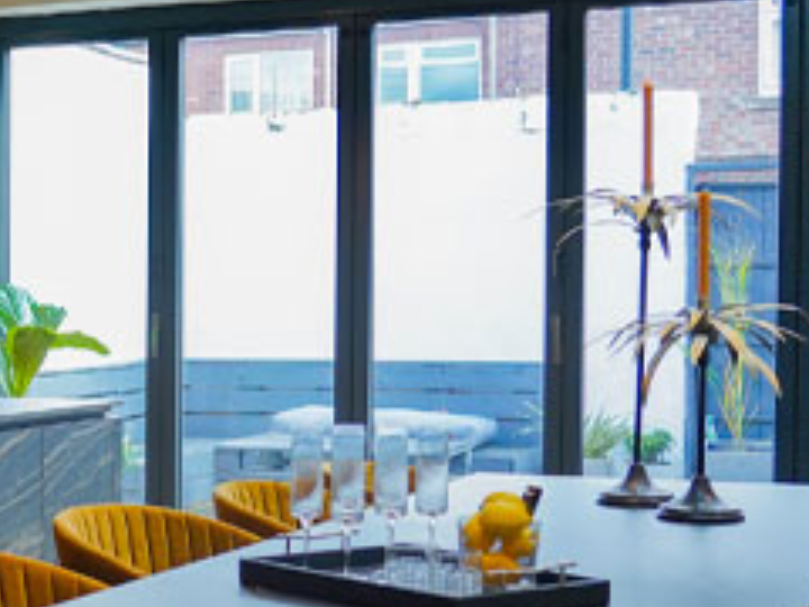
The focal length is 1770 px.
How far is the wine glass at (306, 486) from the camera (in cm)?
292.8
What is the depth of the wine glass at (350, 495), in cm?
289.8
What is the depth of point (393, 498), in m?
2.840
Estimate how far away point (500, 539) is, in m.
2.877
